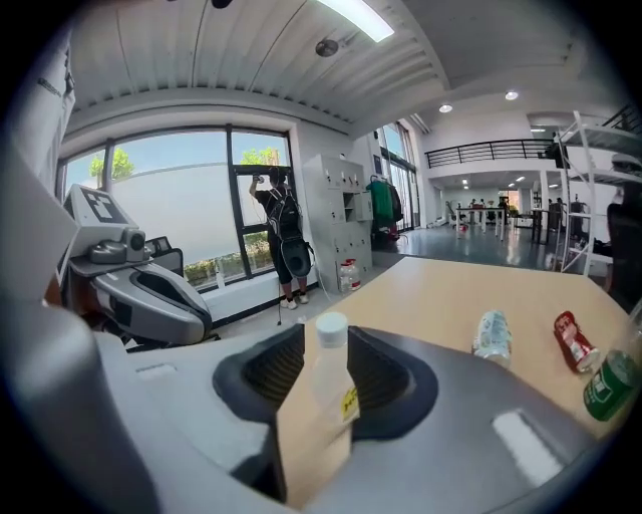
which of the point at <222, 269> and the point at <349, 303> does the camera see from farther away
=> the point at <222, 269>
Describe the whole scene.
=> A fisheye view shows a bright, open indoor space with large windows, grey lockers and a balcony with a black railing. Someone in dark clothes stands by the windows, and a grey machine sits to the left. In front, a gripper is near a clear bottle with a white cap, with cans and a green-labelled bottle on a light wooden table.
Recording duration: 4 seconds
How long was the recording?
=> The recording lasted 4 seconds.
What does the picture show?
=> A gripper reaches toward a bottle at a light wooden table in a large, bright room.
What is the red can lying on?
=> The light wooden table.
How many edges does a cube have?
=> Twelve edges.
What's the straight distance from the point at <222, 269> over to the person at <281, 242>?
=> about 3.3 ft
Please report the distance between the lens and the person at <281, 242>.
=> about 5.2 ft
